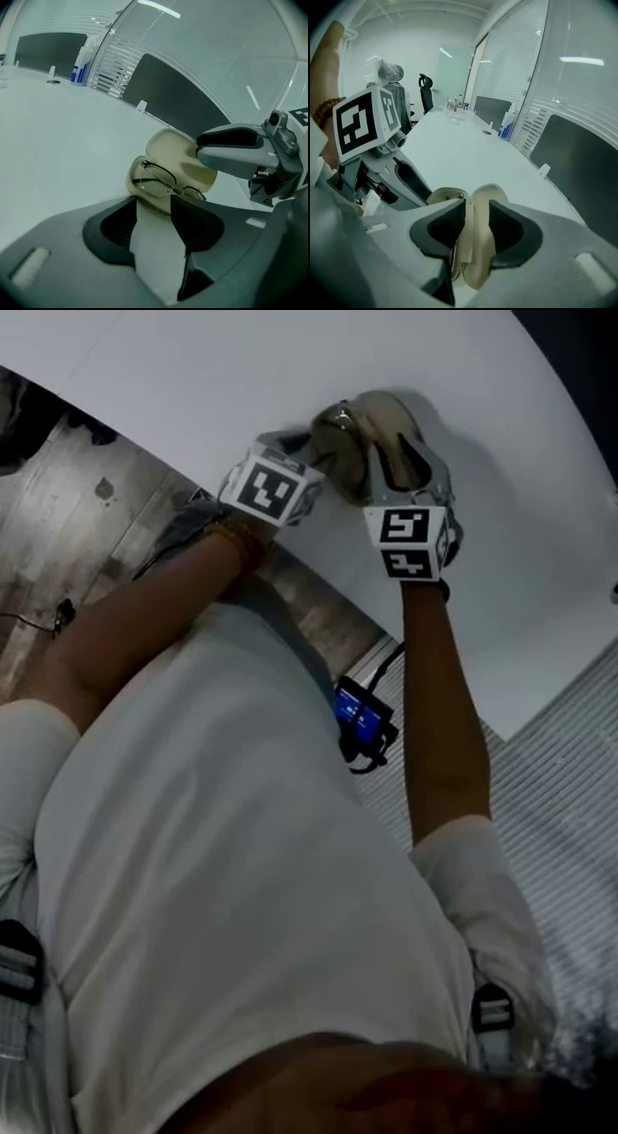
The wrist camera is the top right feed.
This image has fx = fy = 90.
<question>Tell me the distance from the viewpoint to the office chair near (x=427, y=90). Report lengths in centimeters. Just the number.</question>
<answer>93.5</answer>
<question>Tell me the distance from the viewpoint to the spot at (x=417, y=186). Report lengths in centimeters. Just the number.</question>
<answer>16.7</answer>
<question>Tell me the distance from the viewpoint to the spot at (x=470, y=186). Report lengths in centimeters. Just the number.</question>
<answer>23.7</answer>
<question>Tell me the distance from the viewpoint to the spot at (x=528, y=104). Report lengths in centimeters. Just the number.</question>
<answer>39.7</answer>
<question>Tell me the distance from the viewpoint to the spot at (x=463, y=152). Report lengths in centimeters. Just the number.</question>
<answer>36.7</answer>
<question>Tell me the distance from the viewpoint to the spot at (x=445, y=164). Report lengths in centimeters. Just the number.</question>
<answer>29.7</answer>
